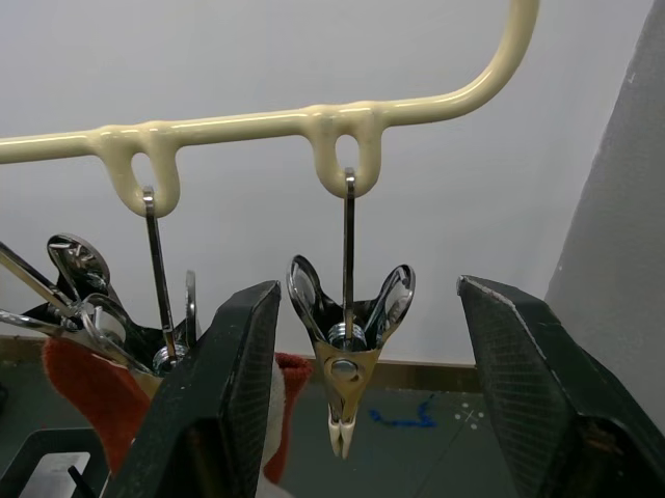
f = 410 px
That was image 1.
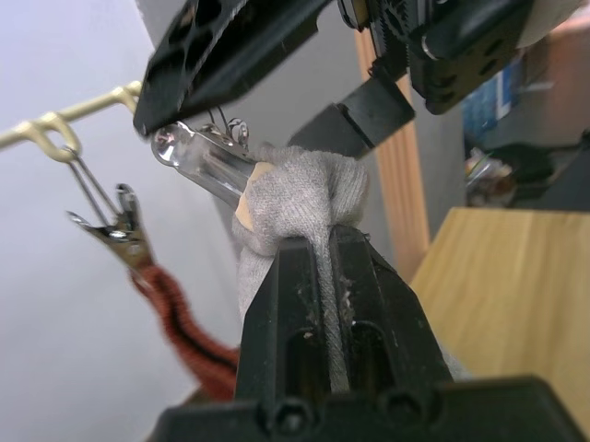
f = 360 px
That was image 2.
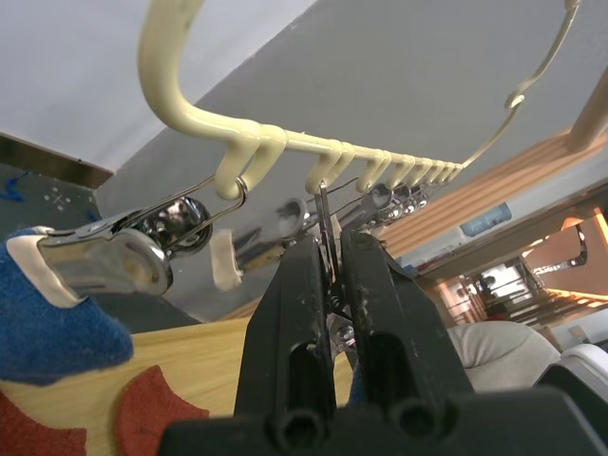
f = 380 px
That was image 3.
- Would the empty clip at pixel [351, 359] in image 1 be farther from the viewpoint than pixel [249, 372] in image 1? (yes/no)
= yes
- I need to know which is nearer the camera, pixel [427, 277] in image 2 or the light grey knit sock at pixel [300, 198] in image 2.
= light grey knit sock at pixel [300, 198] in image 2
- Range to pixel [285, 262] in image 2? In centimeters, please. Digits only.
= 8.0
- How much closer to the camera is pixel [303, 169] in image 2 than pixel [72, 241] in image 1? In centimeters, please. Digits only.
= 2.4
